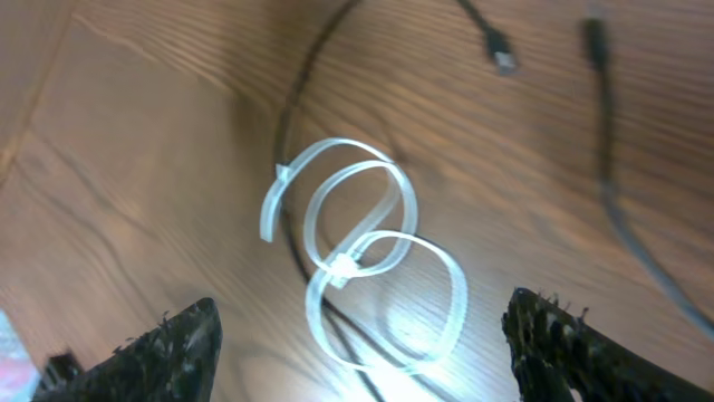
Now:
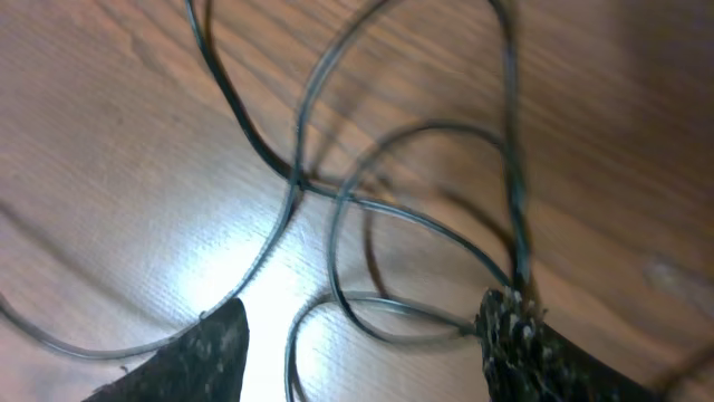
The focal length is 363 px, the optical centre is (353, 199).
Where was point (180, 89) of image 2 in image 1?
[582, 259]
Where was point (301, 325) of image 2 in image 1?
out of view
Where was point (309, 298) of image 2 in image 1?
out of view
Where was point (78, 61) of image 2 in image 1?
[469, 234]
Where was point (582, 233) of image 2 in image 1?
out of view
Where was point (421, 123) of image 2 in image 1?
out of view
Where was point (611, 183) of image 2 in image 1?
out of view
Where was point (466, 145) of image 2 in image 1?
out of view
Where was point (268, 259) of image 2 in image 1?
out of view
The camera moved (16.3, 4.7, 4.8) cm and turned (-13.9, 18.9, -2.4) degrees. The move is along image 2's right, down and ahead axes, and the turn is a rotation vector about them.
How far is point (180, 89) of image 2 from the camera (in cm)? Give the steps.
In image 1: (582, 259)
Lens distortion: small
Corrected for the turn = (582, 259) rotated by (13.9, -18.9, 2.4) degrees = (437, 174)
Shift in x = 437 - 180 = 257 px
Pixels from centre = 437 - 353 = 84 px
Depth = (focal length * move right - pixels from centre * move ahead) / shift = (363 * 16.3 - 84 * 4.8) / 257 = (5916.9 - 403.2) / 257 = 5513.7 / 257 = 21.5 cm
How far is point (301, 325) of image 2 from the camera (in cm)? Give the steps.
In image 1: out of view, so can't triangulate
Estimated depth ~ 21.3 cm
